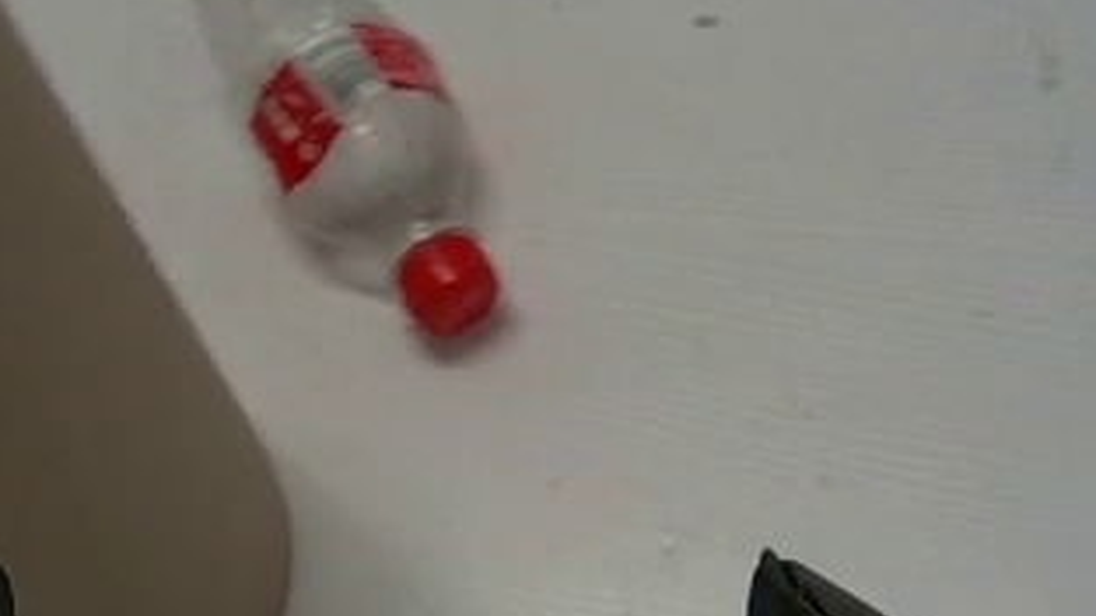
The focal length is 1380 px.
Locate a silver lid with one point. I can't spot any silver lid.
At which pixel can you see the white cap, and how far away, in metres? I don't see a white cap.
